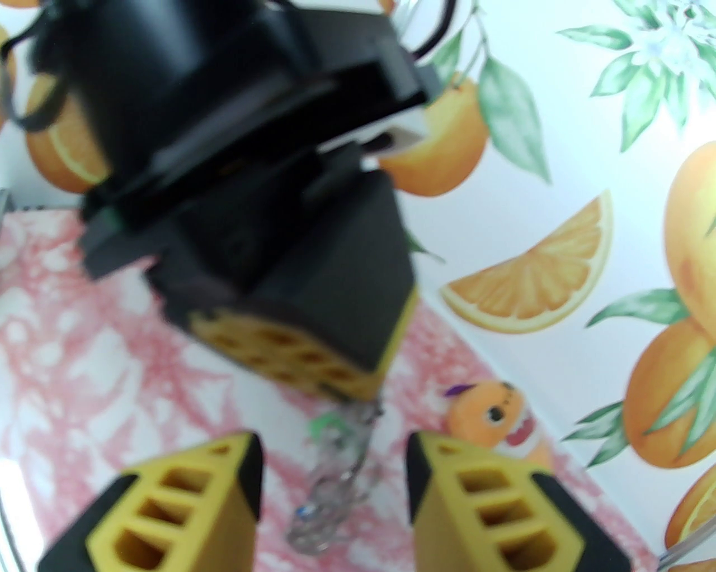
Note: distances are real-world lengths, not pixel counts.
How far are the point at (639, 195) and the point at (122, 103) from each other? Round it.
61 centimeters.
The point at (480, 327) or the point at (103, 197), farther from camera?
The point at (480, 327).
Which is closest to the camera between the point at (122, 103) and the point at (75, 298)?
The point at (122, 103).
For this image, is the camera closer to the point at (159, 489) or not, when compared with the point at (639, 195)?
Yes.
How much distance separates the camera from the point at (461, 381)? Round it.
53 centimeters.
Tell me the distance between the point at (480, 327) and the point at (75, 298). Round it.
64 centimeters.
